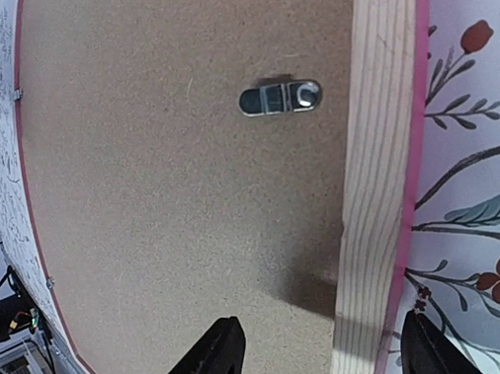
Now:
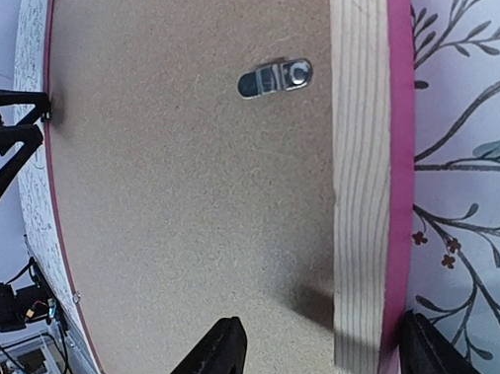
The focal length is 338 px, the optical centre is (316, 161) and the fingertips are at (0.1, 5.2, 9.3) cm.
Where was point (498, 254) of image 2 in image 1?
[464, 300]
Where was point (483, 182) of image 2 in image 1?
[453, 242]
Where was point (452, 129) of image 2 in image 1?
[426, 196]
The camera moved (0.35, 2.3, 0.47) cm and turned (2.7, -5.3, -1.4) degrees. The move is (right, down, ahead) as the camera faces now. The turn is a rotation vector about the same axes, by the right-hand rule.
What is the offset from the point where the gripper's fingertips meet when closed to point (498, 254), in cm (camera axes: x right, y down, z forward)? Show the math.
Match in image 1: (464, 300)
Lens distortion: too large to triangulate
Depth ≈ 7.8 cm
Right of the camera ≈ 4.8 cm
Down from the camera ≈ 2.5 cm
Offset = (right, down, depth) - fingertips = (4.8, 2.5, 7.8) - (0.1, 5.2, 9.3) = (4.7, -2.7, -1.5) cm
If I closed now, would that point be between the fingertips? no
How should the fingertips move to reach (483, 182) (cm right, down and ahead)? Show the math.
Match in image 1: (453, 242)
Lens distortion: too large to triangulate
Depth ≈ 7.9 cm
Right of the camera ≈ 4.3 cm
Down from the camera ≈ 0.5 cm
Offset = (right, down, depth) - fingertips = (4.3, 0.5, 7.9) - (0.1, 5.2, 9.3) = (4.2, -4.7, -1.4) cm
If I closed now, would that point be between the fingertips? no
